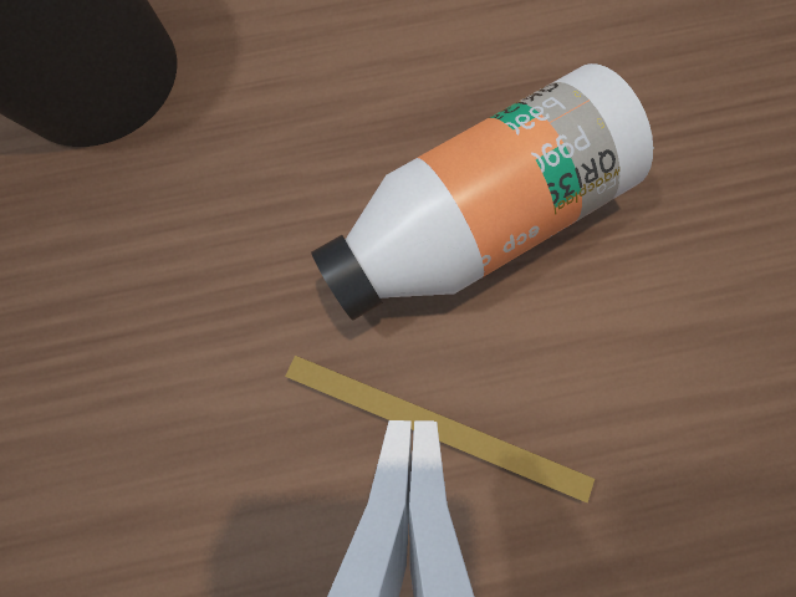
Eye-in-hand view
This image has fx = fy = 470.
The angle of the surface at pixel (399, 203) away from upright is 60 degrees.
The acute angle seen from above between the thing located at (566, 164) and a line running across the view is 30 degrees.
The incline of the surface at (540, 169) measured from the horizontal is 22 degrees.
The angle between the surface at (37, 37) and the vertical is 2 degrees.
